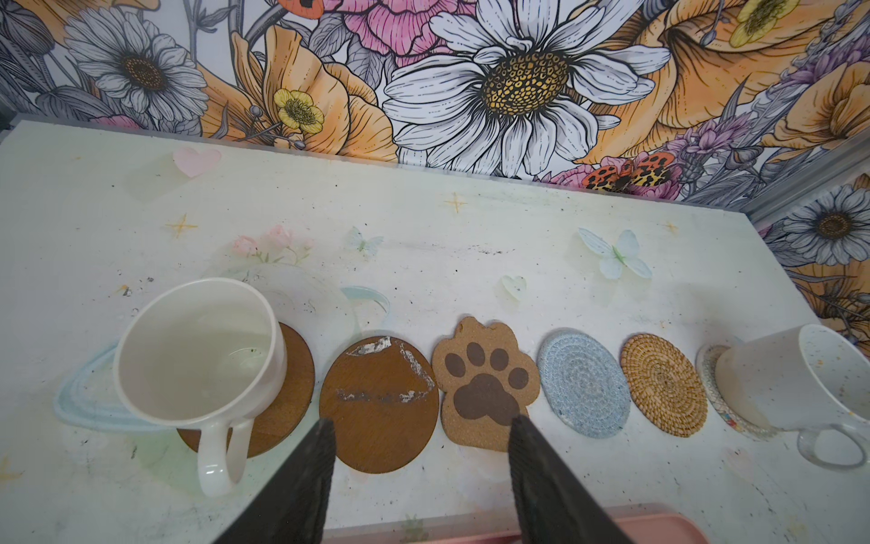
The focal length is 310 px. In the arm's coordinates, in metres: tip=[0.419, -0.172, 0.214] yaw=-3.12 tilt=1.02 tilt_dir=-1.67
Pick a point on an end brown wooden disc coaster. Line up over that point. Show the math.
End brown wooden disc coaster: at (279, 420)
Where the gripper would land: (380, 451)
Error right in the image ≈ -0.085 m
Error up in the image ≈ 0.020 m
Image right, in the arm's axes = (cos(yaw), sin(yaw)) = (cos(-3.12), sin(-3.12)) = (-1.000, -0.022)
Image up, in the arm's axes = (-sin(yaw), cos(yaw)) = (0.022, -1.000)
Move = error right · image right + error up · image up = -0.085 · (-1.000, -0.022) + 0.020 · (0.022, -1.000) = (0.085, -0.018) m
Target = tip + move = (0.419, -0.172) + (0.085, -0.018) = (0.504, -0.190) m
Distance to move = √(0.085² + (-0.018)²) = 0.087 m
Lined up to begin with (within 0.02 m)? 0.087 ≥ 0.02, so no
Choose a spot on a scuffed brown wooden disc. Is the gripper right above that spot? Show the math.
Scuffed brown wooden disc: at (379, 393)
Where the gripper would land: (380, 451)
Error right in the image ≈ -0.004 m
Error up in the image ≈ 0.042 m
Image right, in the arm's axes = (cos(yaw), sin(yaw)) = (cos(-3.12), sin(-3.12)) = (-1.000, -0.022)
Image up, in the arm's axes = (-sin(yaw), cos(yaw)) = (0.022, -1.000)
Move = error right · image right + error up · image up = -0.004 · (-1.000, -0.022) + 0.042 · (0.022, -1.000) = (0.005, -0.042) m
Target = tip + move = (0.419, -0.172) + (0.005, -0.042) = (0.424, -0.214) m
Distance to move = √(0.005² + (-0.042)²) = 0.042 m
Lined up (within 0.02 m)? 0.042 ≥ 0.02, so no
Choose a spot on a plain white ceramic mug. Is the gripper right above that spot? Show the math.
Plain white ceramic mug: at (775, 397)
Where the gripper would land: (380, 451)
Error right in the image ≈ 0.393 m
Error up in the image ≈ 0.045 m
Image right, in the arm's axes = (cos(yaw), sin(yaw)) = (cos(-3.12), sin(-3.12)) = (-1.000, -0.022)
Image up, in the arm's axes = (-sin(yaw), cos(yaw)) = (0.022, -1.000)
Move = error right · image right + error up · image up = 0.393 · (-1.000, -0.022) + 0.045 · (0.022, -1.000) = (-0.392, -0.054) m
Target = tip + move = (0.419, -0.172) + (-0.392, -0.054) = (0.027, -0.226) m
Distance to move = √((-0.392)² + (-0.054)²) = 0.396 m
Lined up (within 0.02 m)? 0.396 ≥ 0.02, so no
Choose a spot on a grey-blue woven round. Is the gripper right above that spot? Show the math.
Grey-blue woven round: at (584, 382)
Where the gripper would land: (380, 451)
Error right in the image ≈ 0.218 m
Error up in the image ≈ 0.062 m
Image right, in the arm's axes = (cos(yaw), sin(yaw)) = (cos(-3.12), sin(-3.12)) = (-1.000, -0.022)
Image up, in the arm's axes = (-sin(yaw), cos(yaw)) = (0.022, -1.000)
Move = error right · image right + error up · image up = 0.218 · (-1.000, -0.022) + 0.062 · (0.022, -1.000) = (-0.217, -0.067) m
Target = tip + move = (0.419, -0.172) + (-0.217, -0.067) = (0.202, -0.239) m
Distance to move = √((-0.217)² + (-0.067)²) = 0.227 m
Lined up (within 0.02 m)? 0.227 ≥ 0.02, so no
